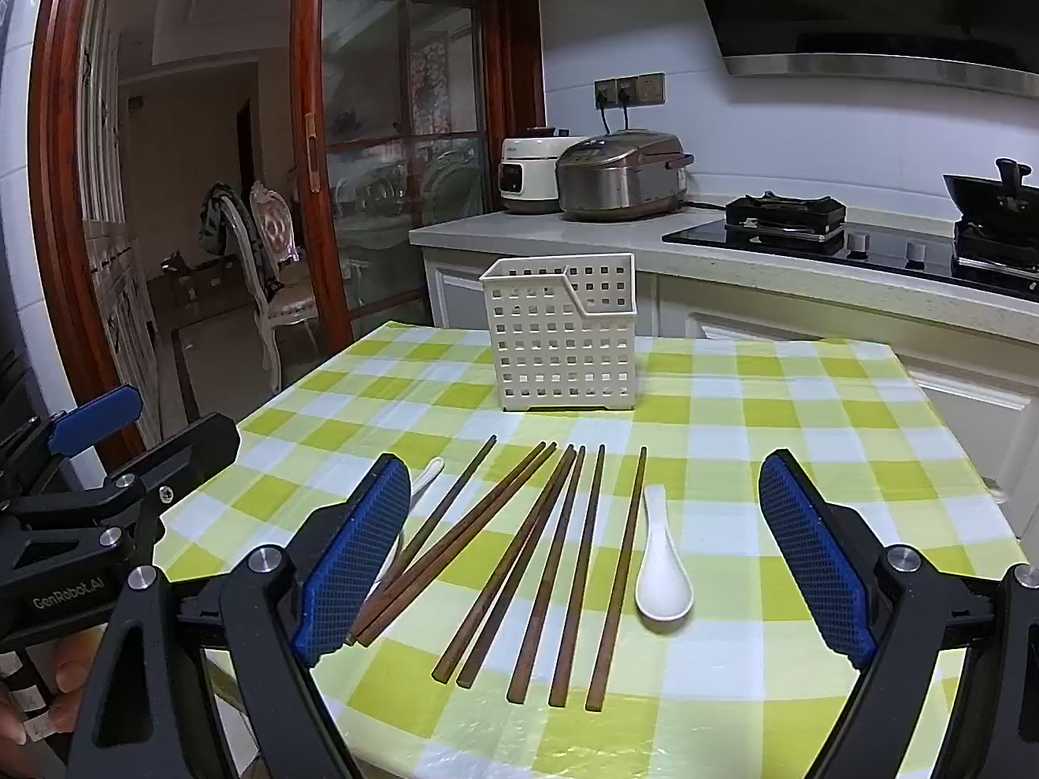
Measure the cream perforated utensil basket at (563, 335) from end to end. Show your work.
Real size ~ 16.4 cm
Edges: (558, 255), (561, 408)
Size in the image = sqrt((561 - 558)**2 + (408 - 255)**2) = 153 px
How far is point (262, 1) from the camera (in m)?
3.037
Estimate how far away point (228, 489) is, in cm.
36.8
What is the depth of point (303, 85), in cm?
102.7
